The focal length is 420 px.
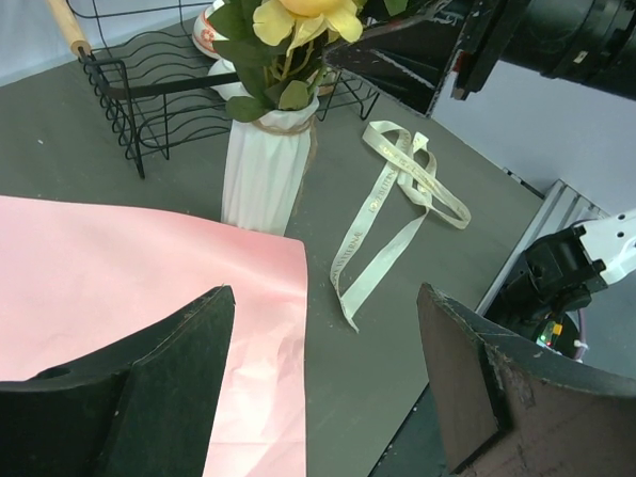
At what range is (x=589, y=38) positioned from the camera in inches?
8.53

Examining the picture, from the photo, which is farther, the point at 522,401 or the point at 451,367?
the point at 451,367

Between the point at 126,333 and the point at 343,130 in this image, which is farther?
the point at 343,130

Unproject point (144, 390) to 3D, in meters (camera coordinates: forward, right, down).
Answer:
(0.078, -0.033, 0.028)

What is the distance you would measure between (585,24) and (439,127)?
22.67 inches

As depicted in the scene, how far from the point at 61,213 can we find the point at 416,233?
0.477 metres

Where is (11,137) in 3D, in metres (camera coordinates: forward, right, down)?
(0.551, -0.407, -0.135)

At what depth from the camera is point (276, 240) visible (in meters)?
0.475

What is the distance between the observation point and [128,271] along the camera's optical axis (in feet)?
1.609

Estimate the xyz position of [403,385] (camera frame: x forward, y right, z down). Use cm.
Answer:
(49.7, 10.3, 17.7)

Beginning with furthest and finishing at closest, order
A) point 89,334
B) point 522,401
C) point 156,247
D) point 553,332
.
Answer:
point 553,332 → point 156,247 → point 89,334 → point 522,401

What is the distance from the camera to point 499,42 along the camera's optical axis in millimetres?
221

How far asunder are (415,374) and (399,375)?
2.2 centimetres

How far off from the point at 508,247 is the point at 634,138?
0.872 ft

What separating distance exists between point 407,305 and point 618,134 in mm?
459

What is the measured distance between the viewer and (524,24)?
8.66 inches

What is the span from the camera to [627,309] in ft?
2.110

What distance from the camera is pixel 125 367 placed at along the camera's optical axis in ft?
0.251

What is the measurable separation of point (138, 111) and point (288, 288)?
34.8 cm

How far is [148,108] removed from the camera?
0.620 meters

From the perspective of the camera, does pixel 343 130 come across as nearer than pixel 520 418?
No

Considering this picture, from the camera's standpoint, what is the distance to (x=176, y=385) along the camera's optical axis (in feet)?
0.307

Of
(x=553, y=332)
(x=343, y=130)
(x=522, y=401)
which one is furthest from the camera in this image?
(x=343, y=130)
